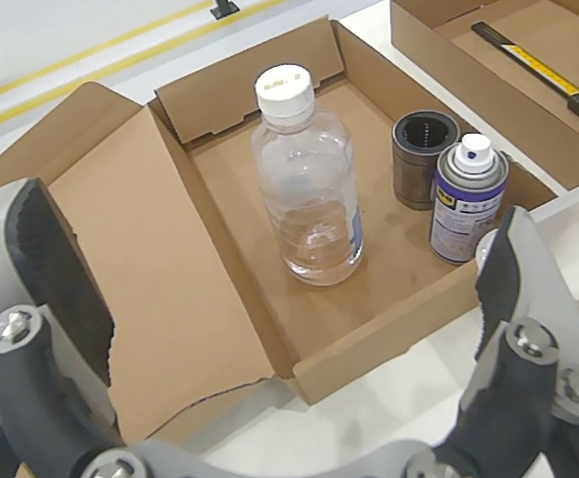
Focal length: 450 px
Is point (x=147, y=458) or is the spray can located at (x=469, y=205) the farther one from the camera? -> the spray can located at (x=469, y=205)
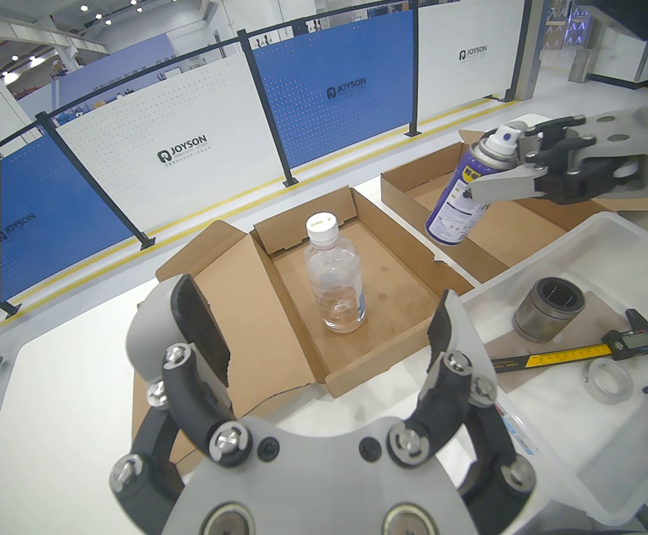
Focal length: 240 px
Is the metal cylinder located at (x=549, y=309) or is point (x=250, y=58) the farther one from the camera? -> point (x=250, y=58)
